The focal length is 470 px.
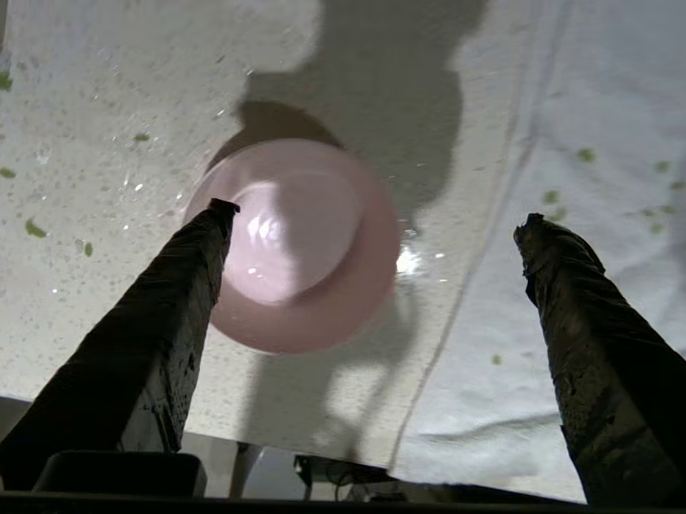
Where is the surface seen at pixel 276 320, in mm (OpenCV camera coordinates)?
(-43, 40, 294)

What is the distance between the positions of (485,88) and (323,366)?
206 mm

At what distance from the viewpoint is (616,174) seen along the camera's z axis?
309 millimetres

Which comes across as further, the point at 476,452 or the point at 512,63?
the point at 476,452

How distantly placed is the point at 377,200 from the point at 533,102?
0.112 metres

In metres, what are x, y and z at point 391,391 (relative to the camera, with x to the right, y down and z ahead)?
(0.035, 0.097, 0.336)

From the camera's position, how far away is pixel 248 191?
275 mm

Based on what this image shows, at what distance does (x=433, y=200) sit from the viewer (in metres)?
0.297

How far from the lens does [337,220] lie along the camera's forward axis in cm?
29.0

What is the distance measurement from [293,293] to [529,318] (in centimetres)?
16.8

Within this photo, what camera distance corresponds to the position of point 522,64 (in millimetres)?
280

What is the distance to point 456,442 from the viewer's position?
0.354 m

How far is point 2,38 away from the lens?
0.230 meters

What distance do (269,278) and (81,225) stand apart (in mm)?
114

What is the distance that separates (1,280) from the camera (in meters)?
0.266

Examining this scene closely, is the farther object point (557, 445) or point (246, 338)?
point (557, 445)

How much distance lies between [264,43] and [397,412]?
0.859 ft

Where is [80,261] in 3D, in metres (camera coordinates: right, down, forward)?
(-0.157, 0.003, 0.270)

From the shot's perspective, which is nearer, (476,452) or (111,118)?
(111,118)

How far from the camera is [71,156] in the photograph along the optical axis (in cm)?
25.2

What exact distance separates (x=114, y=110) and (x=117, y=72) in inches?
0.78
